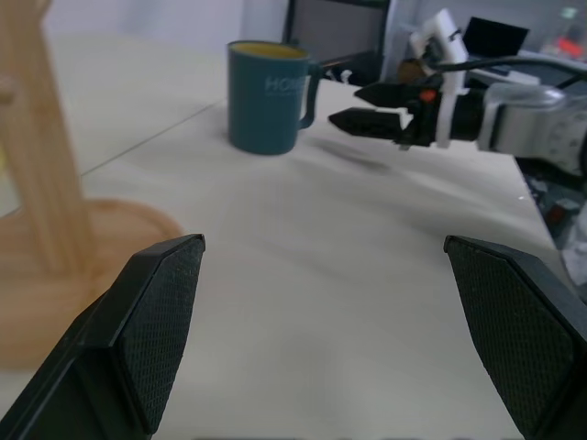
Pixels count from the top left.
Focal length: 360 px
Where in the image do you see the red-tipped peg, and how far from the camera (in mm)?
I don't see any red-tipped peg in this image.
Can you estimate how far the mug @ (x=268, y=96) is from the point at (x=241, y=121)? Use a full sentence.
The distance of the point at (x=241, y=121) from the mug @ (x=268, y=96) is about 38 mm.
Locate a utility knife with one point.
No utility knife in view, so I can't say.
